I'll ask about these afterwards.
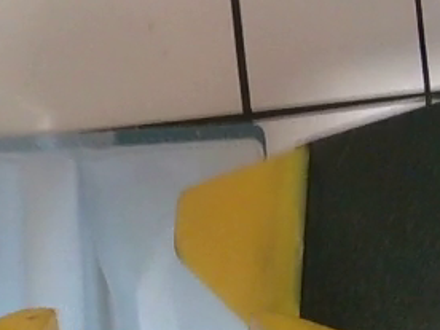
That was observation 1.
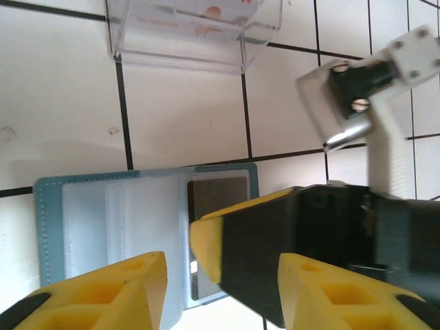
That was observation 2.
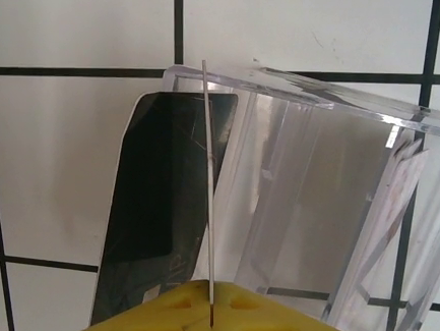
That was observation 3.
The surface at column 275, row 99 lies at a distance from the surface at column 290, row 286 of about 88 millimetres.
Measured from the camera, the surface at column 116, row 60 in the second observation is 172 millimetres away.
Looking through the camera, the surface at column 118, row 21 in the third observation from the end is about 192 millimetres away.
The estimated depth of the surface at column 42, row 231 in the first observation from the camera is 175 millimetres.
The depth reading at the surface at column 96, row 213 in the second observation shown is 166 millimetres.
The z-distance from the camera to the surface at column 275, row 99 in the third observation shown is 169 millimetres.
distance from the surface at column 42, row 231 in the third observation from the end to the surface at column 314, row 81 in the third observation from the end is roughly 120 millimetres
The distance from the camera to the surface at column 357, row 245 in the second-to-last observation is 114 millimetres.
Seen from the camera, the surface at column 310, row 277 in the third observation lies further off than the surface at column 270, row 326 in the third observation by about 117 millimetres.
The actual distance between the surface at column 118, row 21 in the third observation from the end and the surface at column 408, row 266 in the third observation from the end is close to 124 millimetres.
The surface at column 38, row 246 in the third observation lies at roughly 208 millimetres from the camera.
